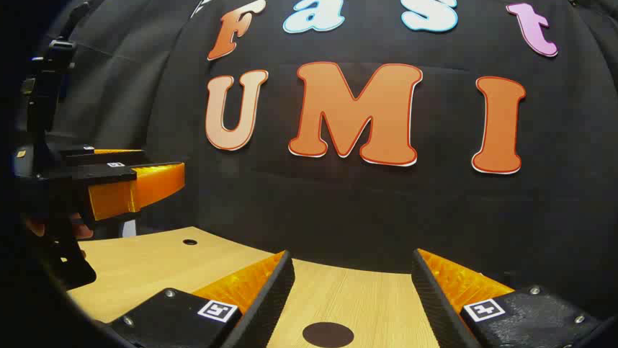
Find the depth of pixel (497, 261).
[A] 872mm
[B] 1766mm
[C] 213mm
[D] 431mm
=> [D] 431mm
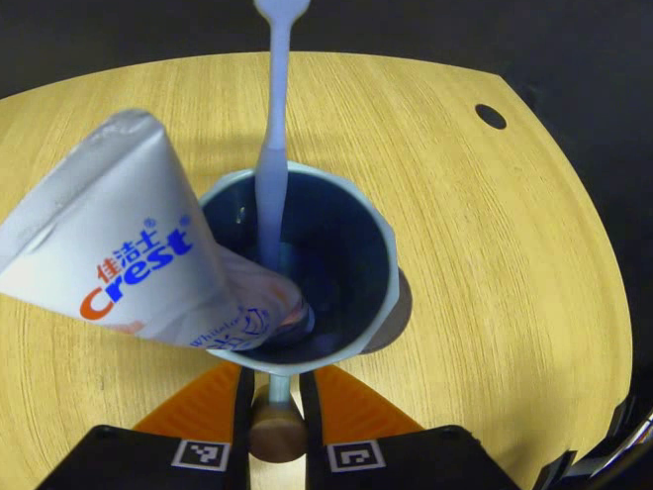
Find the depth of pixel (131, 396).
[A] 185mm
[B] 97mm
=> [A] 185mm
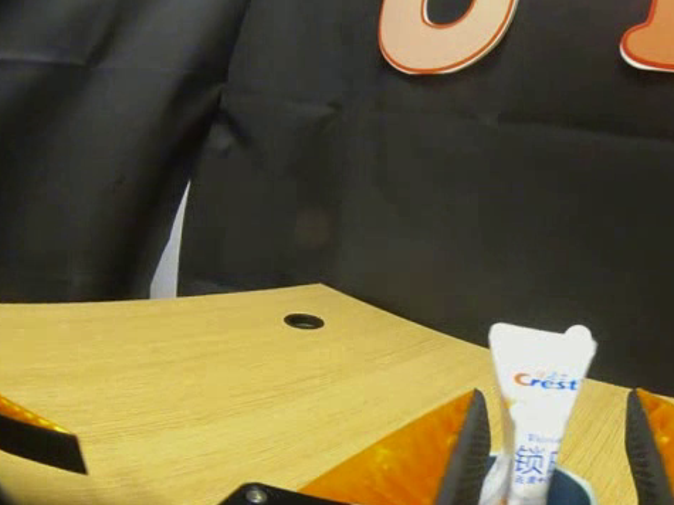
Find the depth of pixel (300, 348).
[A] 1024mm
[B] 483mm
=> [B] 483mm
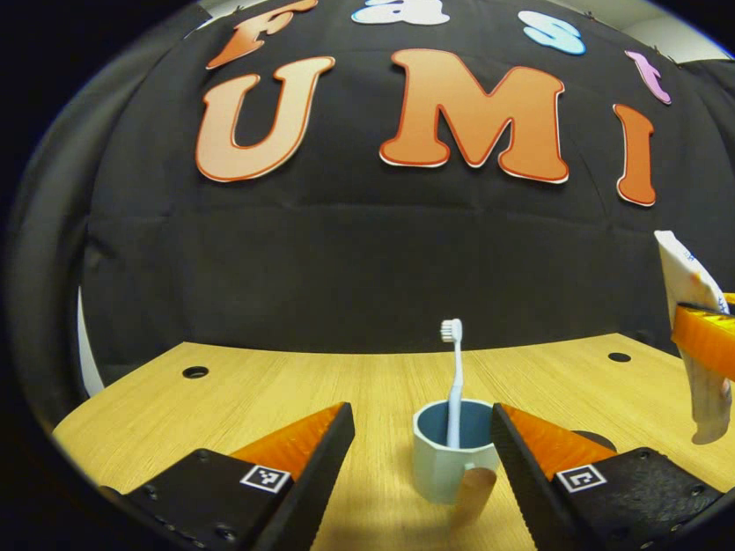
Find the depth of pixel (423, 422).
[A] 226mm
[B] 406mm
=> [A] 226mm
